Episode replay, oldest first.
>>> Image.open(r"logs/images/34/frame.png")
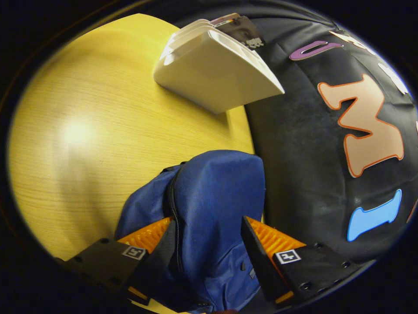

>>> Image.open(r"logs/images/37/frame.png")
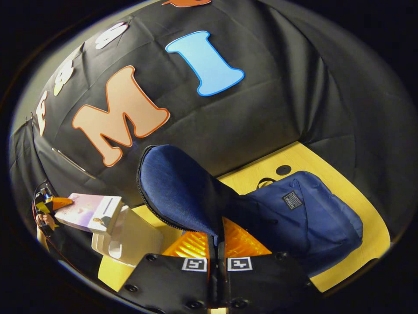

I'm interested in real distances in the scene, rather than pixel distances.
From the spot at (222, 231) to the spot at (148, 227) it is 37 centimeters.
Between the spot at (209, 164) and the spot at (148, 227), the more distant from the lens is the spot at (209, 164).
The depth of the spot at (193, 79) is 33 centimeters.
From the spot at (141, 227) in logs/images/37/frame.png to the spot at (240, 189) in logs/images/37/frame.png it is 34 centimeters.
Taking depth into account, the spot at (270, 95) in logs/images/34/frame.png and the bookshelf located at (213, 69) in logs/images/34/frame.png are 14 centimeters apart.
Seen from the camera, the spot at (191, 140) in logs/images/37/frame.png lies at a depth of 43 centimeters.
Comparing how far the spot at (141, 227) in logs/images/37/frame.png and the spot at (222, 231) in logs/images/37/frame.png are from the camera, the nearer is the spot at (222, 231) in logs/images/37/frame.png.
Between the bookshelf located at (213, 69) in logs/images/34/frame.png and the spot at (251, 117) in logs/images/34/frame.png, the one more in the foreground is the bookshelf located at (213, 69) in logs/images/34/frame.png.
